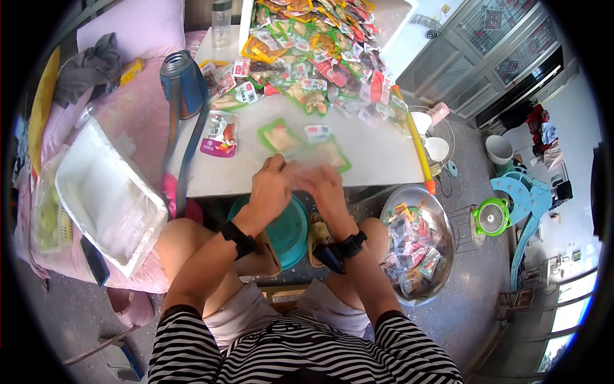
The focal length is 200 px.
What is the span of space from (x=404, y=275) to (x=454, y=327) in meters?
1.033

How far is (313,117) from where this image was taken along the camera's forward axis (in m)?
0.517

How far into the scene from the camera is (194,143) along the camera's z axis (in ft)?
1.303

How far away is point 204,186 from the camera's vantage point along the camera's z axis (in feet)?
1.259

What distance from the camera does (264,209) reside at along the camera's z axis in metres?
0.323

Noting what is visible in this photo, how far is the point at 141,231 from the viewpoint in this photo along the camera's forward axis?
306mm

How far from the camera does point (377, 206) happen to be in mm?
1029

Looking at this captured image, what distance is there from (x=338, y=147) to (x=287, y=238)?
416mm

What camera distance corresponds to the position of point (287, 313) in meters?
0.482

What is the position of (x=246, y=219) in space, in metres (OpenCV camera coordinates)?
(-0.106, 0.047, 0.325)

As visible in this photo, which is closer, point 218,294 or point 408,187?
point 218,294

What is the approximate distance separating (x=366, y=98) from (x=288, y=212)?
0.514 m

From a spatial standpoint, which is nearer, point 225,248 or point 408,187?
point 225,248

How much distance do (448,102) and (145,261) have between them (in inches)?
90.44

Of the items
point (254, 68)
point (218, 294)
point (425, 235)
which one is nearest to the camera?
point (218, 294)

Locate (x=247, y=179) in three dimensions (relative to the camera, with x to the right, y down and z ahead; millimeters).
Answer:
(-131, -28, 409)

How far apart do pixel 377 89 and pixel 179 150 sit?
2.047ft

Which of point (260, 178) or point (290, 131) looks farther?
point (290, 131)

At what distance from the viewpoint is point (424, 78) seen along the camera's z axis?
1163mm

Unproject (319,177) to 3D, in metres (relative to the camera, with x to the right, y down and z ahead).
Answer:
(0.024, -0.029, 0.394)

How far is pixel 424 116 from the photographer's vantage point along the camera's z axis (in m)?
0.930

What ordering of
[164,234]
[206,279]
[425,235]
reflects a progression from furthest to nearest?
[425,235]
[164,234]
[206,279]

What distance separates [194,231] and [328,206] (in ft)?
0.866
